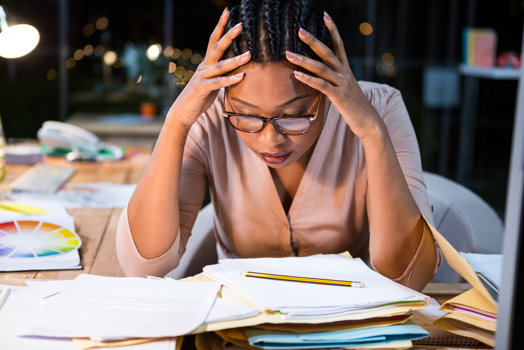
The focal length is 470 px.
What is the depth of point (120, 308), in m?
0.683
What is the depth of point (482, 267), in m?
0.834
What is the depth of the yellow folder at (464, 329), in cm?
72.4
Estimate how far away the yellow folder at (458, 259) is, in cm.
74.7
